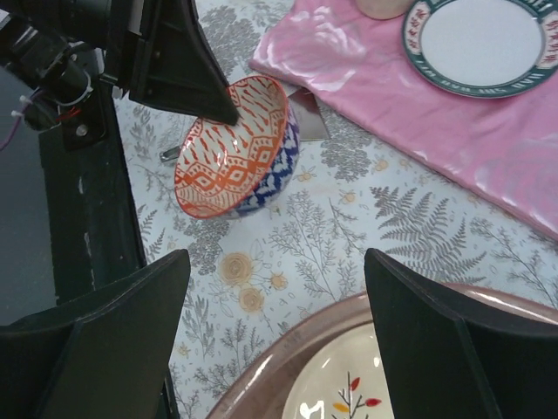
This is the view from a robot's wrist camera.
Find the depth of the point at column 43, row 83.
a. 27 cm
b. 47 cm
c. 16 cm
b
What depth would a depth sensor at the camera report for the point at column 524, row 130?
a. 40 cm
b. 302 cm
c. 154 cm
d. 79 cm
a
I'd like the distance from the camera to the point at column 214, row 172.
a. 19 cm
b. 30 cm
b
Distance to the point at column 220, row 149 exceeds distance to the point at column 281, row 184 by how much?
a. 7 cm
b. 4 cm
a
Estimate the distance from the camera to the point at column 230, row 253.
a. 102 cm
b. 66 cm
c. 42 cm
c
